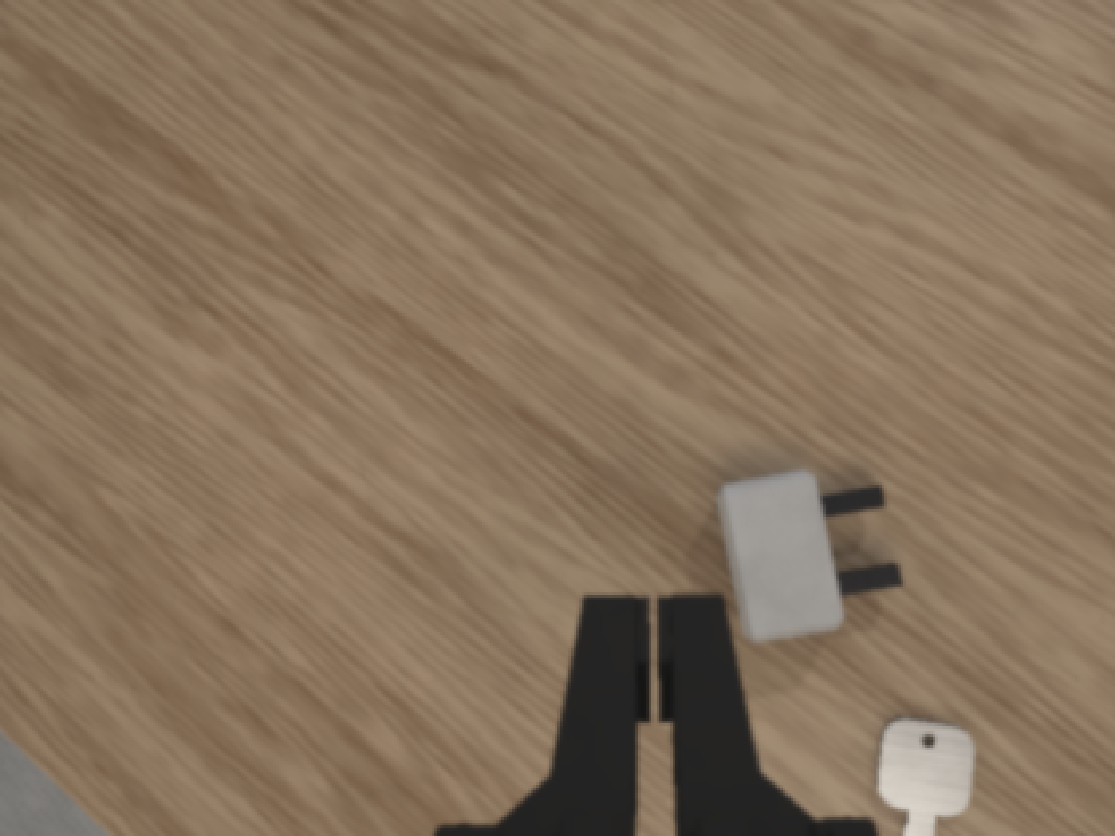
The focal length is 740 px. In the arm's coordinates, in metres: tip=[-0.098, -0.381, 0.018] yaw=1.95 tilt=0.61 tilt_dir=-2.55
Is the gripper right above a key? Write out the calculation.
Key: pixel (923, 789)
Where the gripper would land, going straight down: (697, 566)
Offset right in the picture: about 0.062 m
Offset up in the picture: about -0.061 m
Picture right, in the arm's axes = (cos(yaw), sin(yaw)) = (cos(1.95), sin(1.95)) = (-0.370, 0.929)
Picture up, in the arm's axes = (-sin(yaw), cos(yaw)) = (-0.929, -0.370)
Move = offset right * picture right + offset up * picture up = 0.062 * (-0.370, 0.929) + (-0.061) * (-0.929, -0.370) = (0.034, 0.080) m
New position = tip + move = (-0.098, -0.381) + (0.034, 0.080) = (-0.064, -0.301) m
Distance to move = sqrt(0.034^2 + 0.080^2) = 0.087 m
Lined up (within 0.02 m)? 0.087 >= 0.02, so no
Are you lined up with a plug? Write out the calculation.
Plug: pixel (792, 553)
Where the gripper would land, going straight down: (697, 566)
Offset right in the picture: about 0.027 m
Offset up in the picture: about 0.005 m
Picture right, in the arm's axes = (cos(yaw), sin(yaw)) = (cos(1.95), sin(1.95)) = (-0.370, 0.929)
Picture up, in the arm's axes = (-sin(yaw), cos(yaw)) = (-0.929, -0.370)
Move = offset right * picture right + offset up * picture up = 0.027 * (-0.370, 0.929) + 0.005 * (-0.929, -0.370) = (-0.015, 0.023) m
New position = tip + move = (-0.098, -0.381) + (-0.015, 0.023) = (-0.113, -0.358) m
Distance to move = sqrt((-0.015)^2 + 0.023^2) = 0.027 m
Lined up (within 0.02 m)? 0.027 >= 0.02, so no
